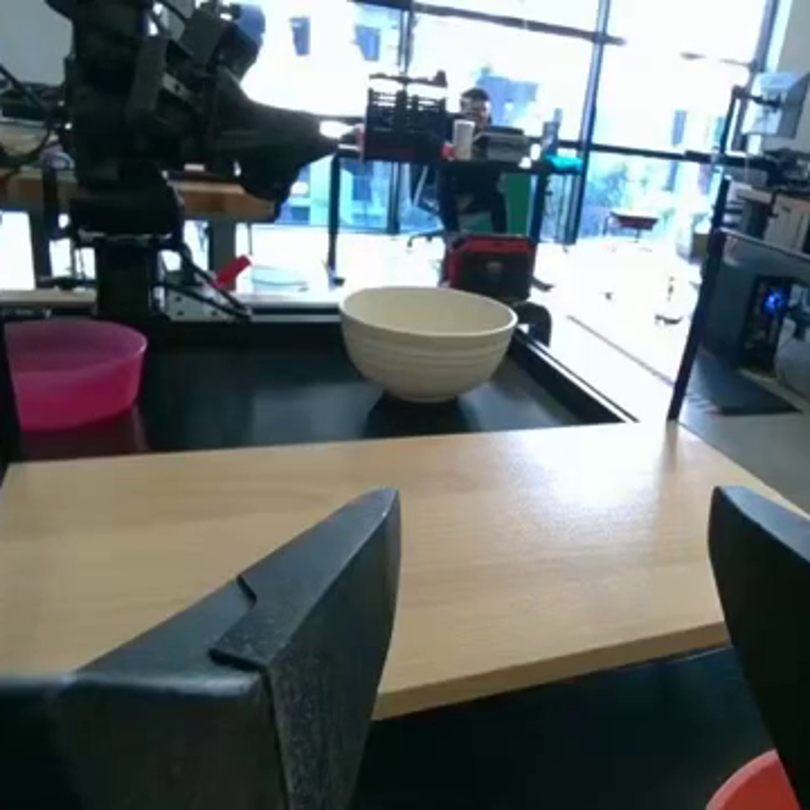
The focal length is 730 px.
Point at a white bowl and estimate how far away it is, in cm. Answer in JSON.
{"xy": [426, 338], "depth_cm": 57.2}
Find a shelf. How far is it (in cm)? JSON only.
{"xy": [498, 552], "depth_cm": 33.0}
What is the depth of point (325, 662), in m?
0.070
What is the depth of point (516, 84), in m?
4.307
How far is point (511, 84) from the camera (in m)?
4.295
